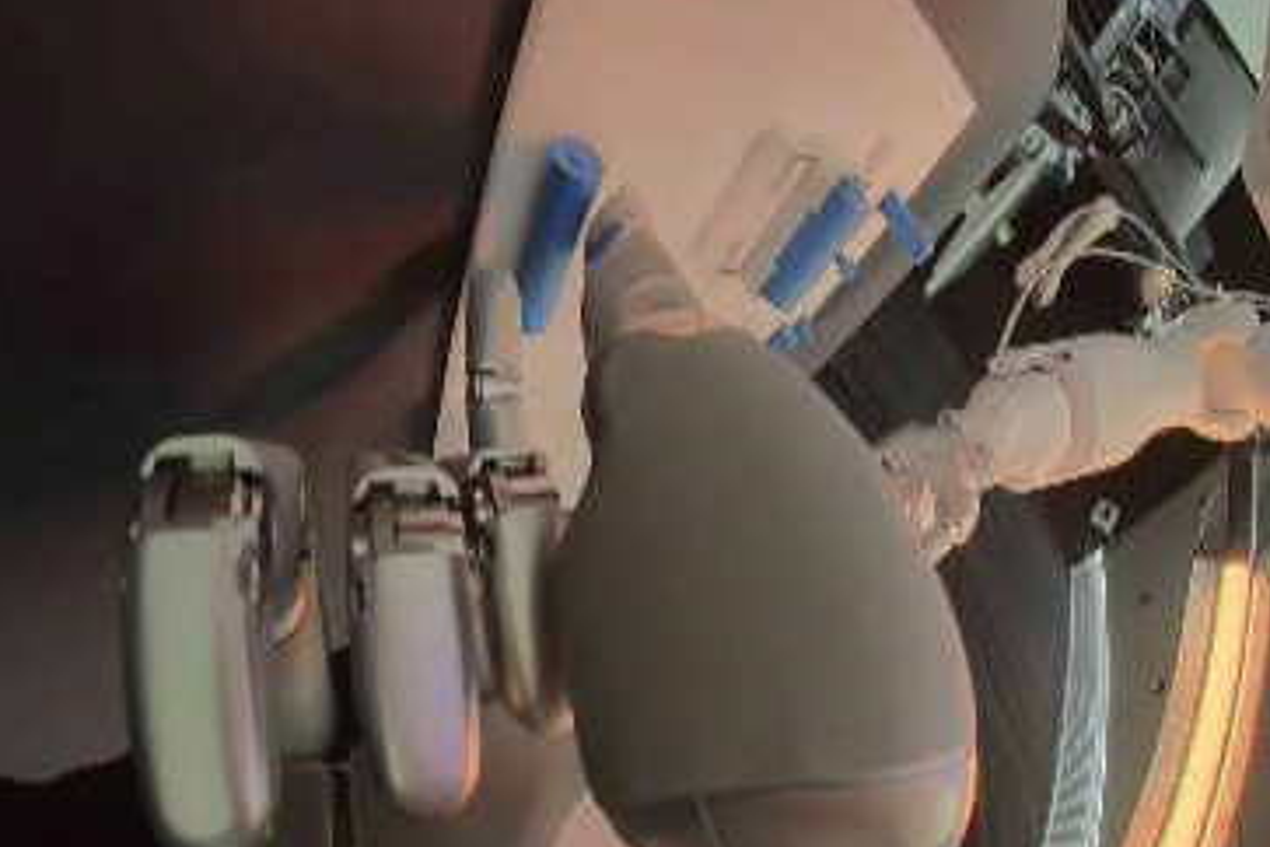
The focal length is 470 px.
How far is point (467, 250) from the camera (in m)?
0.128
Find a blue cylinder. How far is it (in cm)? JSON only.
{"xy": [575, 166], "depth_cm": 10.5}
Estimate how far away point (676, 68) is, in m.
0.115
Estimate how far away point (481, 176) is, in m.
0.112
